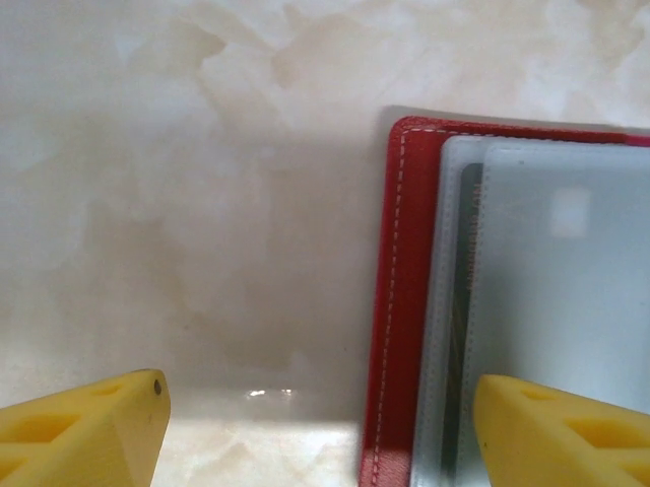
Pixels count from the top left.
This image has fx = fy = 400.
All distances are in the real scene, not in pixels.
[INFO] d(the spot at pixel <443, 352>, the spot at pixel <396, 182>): 43 mm
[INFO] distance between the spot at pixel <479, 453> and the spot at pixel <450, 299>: 41 mm
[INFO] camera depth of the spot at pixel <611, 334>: 95 mm
